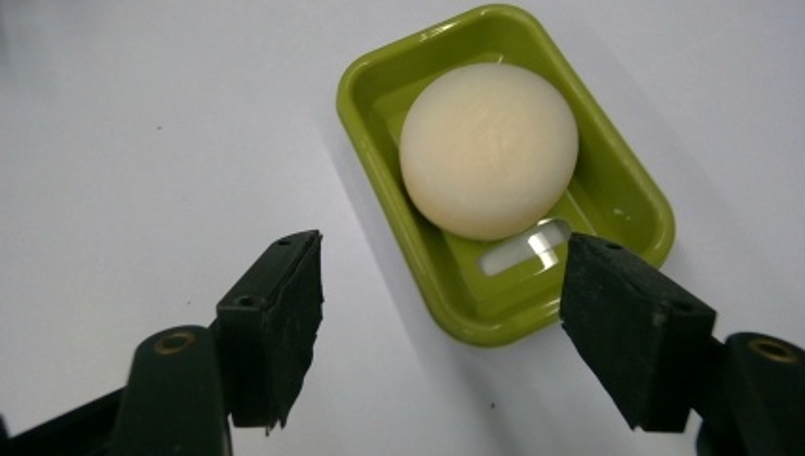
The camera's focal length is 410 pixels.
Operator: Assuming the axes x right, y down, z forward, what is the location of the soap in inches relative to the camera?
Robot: (1.2, -1.1, 5.7)
